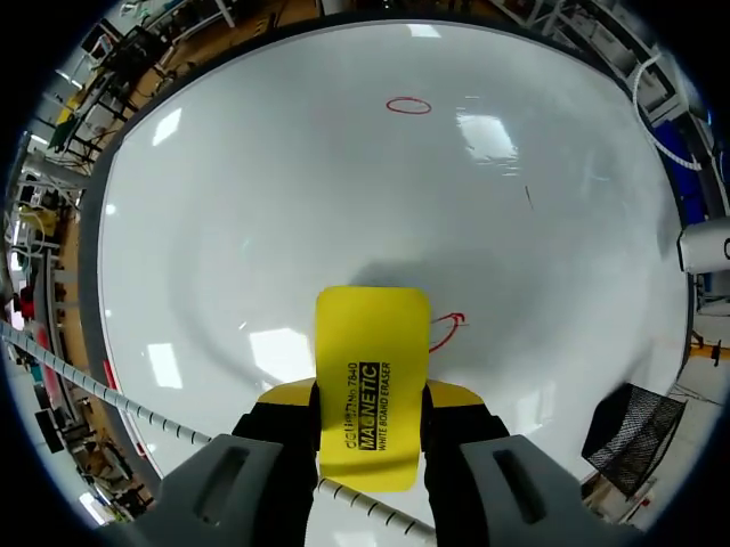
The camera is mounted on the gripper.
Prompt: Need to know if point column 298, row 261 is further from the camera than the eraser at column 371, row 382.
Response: Yes.

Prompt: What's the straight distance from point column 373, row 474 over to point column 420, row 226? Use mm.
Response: About 135 millimeters, straight-line.

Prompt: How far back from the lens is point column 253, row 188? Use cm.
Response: Somewhere near 14.2 centimeters.

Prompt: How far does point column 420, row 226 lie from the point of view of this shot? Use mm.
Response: Looks like 137 millimeters.

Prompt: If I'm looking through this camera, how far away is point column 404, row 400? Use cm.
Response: 8.9 centimeters, roughly.

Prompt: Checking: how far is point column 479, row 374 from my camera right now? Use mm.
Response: About 133 millimeters from the camera.

